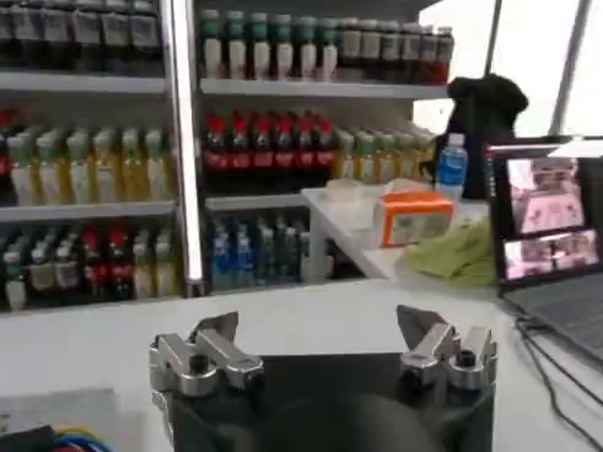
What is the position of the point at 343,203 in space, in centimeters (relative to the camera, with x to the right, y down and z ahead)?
(11.2, -6.1, 109.7)

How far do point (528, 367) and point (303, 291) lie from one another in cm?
31.6

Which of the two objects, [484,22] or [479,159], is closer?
[479,159]

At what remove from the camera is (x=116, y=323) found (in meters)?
0.53

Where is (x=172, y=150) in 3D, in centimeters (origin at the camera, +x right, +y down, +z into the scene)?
(-36.6, -21.4, 116.3)

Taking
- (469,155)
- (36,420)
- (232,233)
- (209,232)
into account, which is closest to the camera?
(36,420)

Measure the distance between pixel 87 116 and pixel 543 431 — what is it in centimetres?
159.2

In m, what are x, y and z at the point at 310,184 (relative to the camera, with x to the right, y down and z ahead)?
(0.030, -0.141, 1.405)

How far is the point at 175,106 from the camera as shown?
1080 mm

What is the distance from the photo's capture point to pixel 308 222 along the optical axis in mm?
1557

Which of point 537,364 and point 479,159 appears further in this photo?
point 479,159

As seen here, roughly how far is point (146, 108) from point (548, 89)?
211.8 cm

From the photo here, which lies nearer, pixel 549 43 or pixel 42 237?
pixel 42 237

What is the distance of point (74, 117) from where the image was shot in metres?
1.46

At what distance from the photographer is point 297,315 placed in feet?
1.86

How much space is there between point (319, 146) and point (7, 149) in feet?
3.01

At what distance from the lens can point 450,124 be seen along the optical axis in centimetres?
122.4

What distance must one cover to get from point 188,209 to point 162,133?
0.26 metres

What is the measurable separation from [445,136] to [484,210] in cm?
26.3

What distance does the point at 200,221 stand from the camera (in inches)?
48.56

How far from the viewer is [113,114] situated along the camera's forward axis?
1.49m

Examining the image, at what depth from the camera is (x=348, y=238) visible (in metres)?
0.86

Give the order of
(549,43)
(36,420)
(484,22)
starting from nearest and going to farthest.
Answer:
(36,420)
(484,22)
(549,43)
